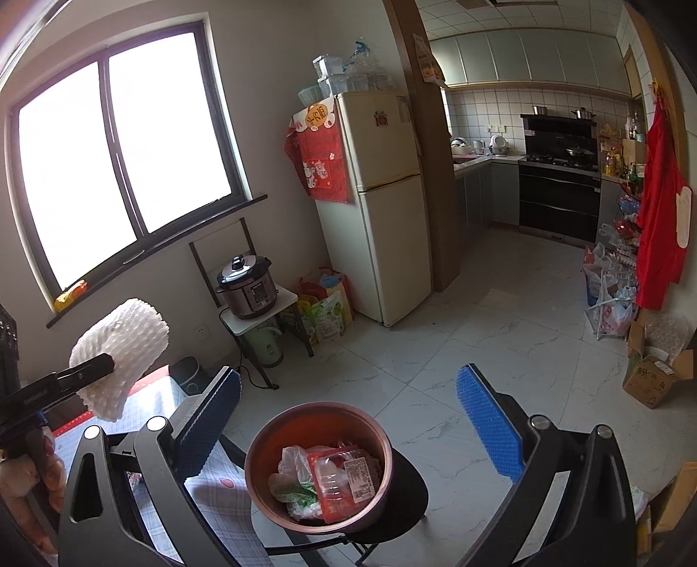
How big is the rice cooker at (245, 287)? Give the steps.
Real span ≈ 32.6 cm
Edge pixels: (239, 254), (252, 318)
Apparent span = √((252 − 239)² + (318 − 254)²) = 65 px
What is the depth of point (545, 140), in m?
1.945
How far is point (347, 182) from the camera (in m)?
1.287
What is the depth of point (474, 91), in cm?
233.5
